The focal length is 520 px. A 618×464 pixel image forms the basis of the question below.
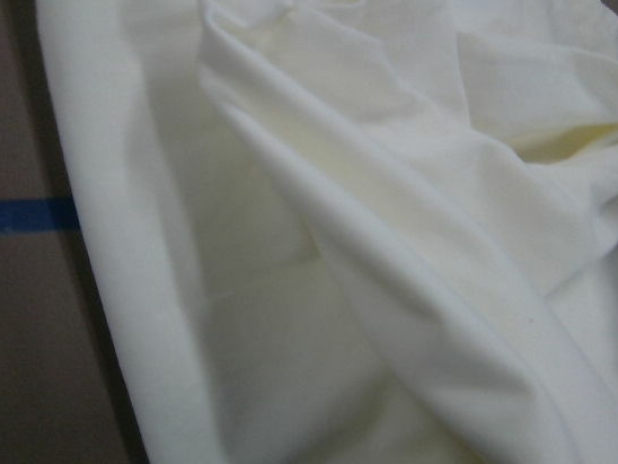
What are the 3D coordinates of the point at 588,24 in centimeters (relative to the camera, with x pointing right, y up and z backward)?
(15.3, 11.4, -28.3)

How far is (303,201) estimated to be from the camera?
15.7cm

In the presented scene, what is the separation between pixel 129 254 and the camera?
15.8cm

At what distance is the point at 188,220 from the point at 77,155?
37 mm

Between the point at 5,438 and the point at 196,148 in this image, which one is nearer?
the point at 5,438

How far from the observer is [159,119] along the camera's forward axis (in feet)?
0.553

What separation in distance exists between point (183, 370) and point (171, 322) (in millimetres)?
15

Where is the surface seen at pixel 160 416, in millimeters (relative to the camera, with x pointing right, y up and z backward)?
(-43, -53, -153)

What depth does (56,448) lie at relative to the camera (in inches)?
5.59

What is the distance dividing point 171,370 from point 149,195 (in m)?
0.053

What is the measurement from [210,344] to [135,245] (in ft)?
0.123

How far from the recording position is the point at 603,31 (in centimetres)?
28.8

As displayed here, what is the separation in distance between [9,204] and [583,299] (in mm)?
225

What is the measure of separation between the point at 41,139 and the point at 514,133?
0.176m

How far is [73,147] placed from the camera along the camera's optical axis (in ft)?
0.518

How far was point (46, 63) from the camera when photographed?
16.0 centimetres

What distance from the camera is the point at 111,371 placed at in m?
0.151

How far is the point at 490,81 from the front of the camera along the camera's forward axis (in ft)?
0.714

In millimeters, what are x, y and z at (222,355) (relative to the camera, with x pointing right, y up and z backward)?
(-27, -38, -163)

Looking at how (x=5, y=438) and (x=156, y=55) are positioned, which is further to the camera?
(x=156, y=55)
